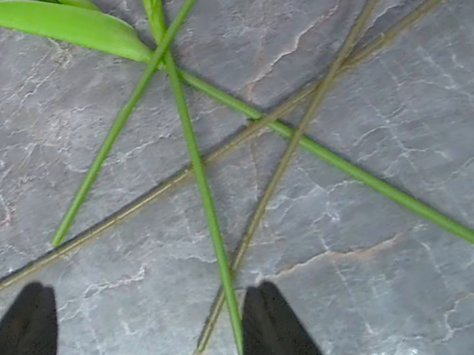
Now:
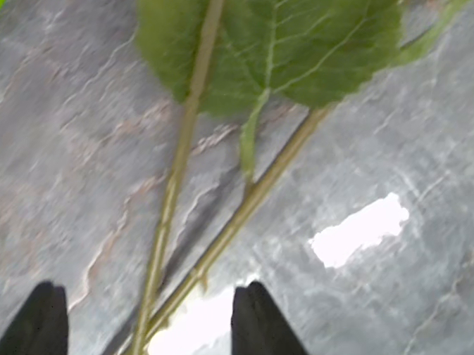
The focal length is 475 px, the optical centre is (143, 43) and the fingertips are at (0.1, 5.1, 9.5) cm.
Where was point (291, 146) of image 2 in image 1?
out of view
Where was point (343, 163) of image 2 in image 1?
out of view
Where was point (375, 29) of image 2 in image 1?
out of view
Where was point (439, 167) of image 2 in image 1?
out of view
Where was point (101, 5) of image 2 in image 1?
out of view
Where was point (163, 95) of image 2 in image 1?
out of view
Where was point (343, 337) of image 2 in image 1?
[465, 123]
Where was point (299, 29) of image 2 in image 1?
out of view
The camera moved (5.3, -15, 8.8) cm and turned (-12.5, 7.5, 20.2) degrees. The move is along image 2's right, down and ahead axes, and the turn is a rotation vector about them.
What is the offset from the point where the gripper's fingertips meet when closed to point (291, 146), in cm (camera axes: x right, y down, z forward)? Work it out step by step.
Same point in image 1: out of view, so can't triangulate
Estimated depth ~ 13.6 cm
Right of the camera ~ 4.2 cm
Down from the camera ~ 2.8 cm
From the fingertips = (right, down, depth) - fingertips = (4.2, 2.8, 13.6) - (0.1, 5.1, 9.5) = (4.1, -2.3, 4.1) cm
Between the fingers? no
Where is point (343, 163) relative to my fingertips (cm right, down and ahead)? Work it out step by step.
Same point in image 1: out of view, so can't triangulate
Estimated depth ~ 14.5 cm
Right of the camera ~ 6.1 cm
Down from the camera ~ 3.4 cm
From the fingertips = (right, down, depth) - fingertips = (6.1, 3.4, 14.5) - (0.1, 5.1, 9.5) = (6.0, -1.7, 5.0) cm
Between the fingers? no
